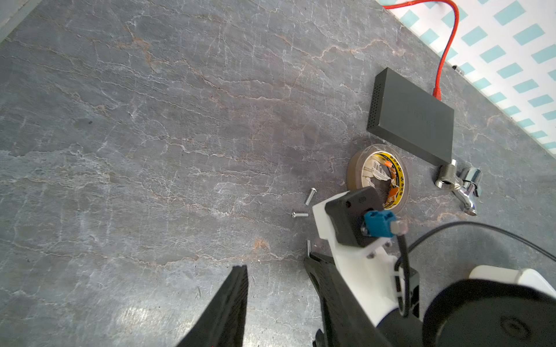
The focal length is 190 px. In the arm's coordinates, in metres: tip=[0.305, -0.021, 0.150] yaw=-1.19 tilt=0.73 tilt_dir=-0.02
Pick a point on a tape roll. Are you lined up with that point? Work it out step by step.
Tape roll: at (363, 168)
Going straight down, the gripper lands at: (240, 238)
Error right in the image ~ 0.176 m
Error up in the image ~ 0.087 m
Image right, in the arm's axes = (cos(yaw), sin(yaw)) = (cos(-1.19), sin(-1.19)) = (0.372, -0.928)
Image up, in the arm's axes = (-sin(yaw), cos(yaw)) = (0.928, 0.372)
Move = error right * image right + error up * image up = 0.176 * (0.372, -0.928) + 0.087 * (0.928, 0.372) = (0.146, -0.131) m
New position = tip + move = (0.305, -0.021) + (0.146, -0.131) = (0.451, -0.152) m
Distance to move = sqrt(0.146**2 + (-0.131)**2) = 0.196 m
Lined up (within 0.02 m)? 0.196 >= 0.02, so no
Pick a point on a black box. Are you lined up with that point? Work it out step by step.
Black box: at (410, 118)
Going straight down, the gripper lands at: (240, 238)
Error right in the image ~ 0.258 m
Error up in the image ~ 0.164 m
Image right, in the arm's axes = (cos(yaw), sin(yaw)) = (cos(-1.19), sin(-1.19)) = (0.372, -0.928)
Image up, in the arm's axes = (-sin(yaw), cos(yaw)) = (0.928, 0.372)
Move = error right * image right + error up * image up = 0.258 * (0.372, -0.928) + 0.164 * (0.928, 0.372) = (0.248, -0.178) m
New position = tip + move = (0.305, -0.021) + (0.248, -0.178) = (0.553, -0.199) m
Distance to move = sqrt(0.248**2 + (-0.178)**2) = 0.305 m
Lined up (within 0.02 m)? 0.305 >= 0.02, so no
